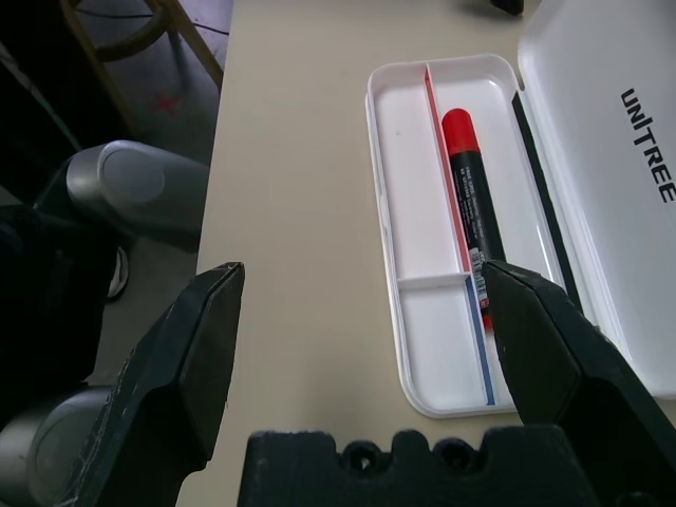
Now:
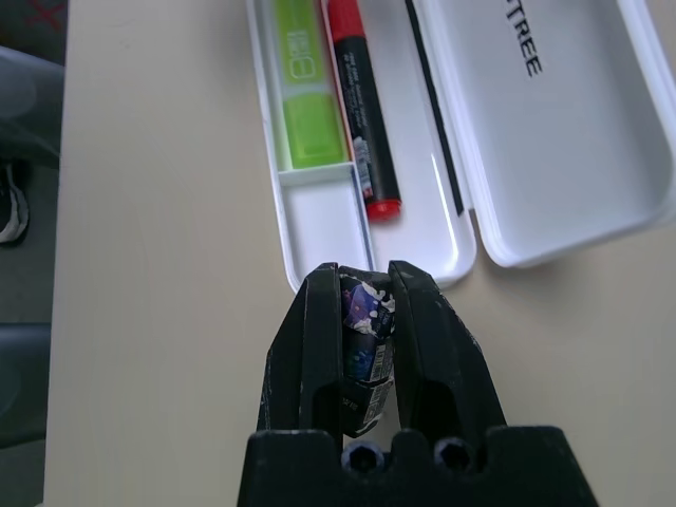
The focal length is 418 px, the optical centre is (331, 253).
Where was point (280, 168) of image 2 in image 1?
[398, 275]
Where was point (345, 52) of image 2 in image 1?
[462, 166]
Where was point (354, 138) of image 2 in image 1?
[470, 249]
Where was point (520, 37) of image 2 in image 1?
[651, 163]
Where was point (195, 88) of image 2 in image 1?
[318, 193]
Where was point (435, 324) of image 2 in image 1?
on the gripper
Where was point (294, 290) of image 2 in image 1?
[409, 401]
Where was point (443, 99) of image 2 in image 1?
[559, 212]
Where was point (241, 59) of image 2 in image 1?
[360, 168]
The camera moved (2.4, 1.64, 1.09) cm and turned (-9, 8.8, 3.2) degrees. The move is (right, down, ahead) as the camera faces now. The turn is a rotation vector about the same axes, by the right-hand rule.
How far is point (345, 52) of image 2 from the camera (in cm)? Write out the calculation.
Match in image 1: (462, 166)
Lens distortion: small
Without the rotation = (462, 166) rotated by (9, -8.8, -3.2) degrees = (392, 93)
Parallax in x = 392 - 345 = 47 px
Pixels from centre = 392 - 331 = 61 px
Depth = (focal length · move right - pixels from centre · move ahead) / parallax = (418 · 2.4 - 61 · 1.09) / 47 = (1003.2 - 66.49) / 47 = 936.71 / 47 = 19.9 cm
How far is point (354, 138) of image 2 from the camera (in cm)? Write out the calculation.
Match in image 1: (470, 249)
Lens distortion: small
Without the rotation = (470, 249) rotated by (9, -8.8, -3.2) degrees = (401, 178)
Parallax in x = 401 - 354 = 47 px
Pixels from centre = 401 - 331 = 70 px
Depth = (focal length · move right - pixels from centre · move ahead) / parallax = (418 · 2.4 - 70 · 1.09) / 47 = (1003.2 - 76.3) / 47 = 926.9 / 47 = 19.7 cm
